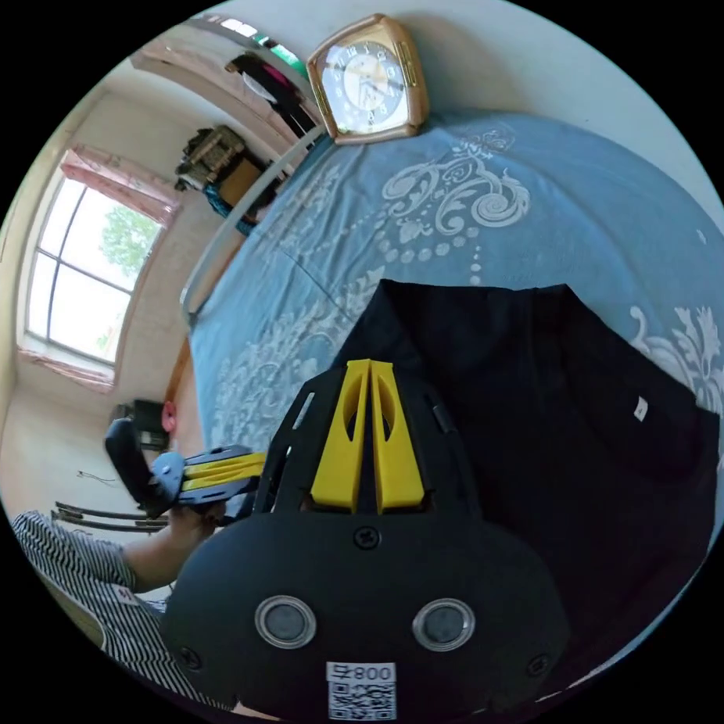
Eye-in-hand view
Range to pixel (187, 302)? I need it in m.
It's roughly 0.751 meters from the lens.
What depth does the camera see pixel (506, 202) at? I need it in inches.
Roughly 8.7 inches.
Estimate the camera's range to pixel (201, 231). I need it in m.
Somewhere near 2.264 meters.
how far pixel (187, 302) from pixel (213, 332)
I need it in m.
approx 0.316 meters
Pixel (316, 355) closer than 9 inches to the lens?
no
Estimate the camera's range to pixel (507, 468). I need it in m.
Roughly 0.157 meters from the viewpoint.
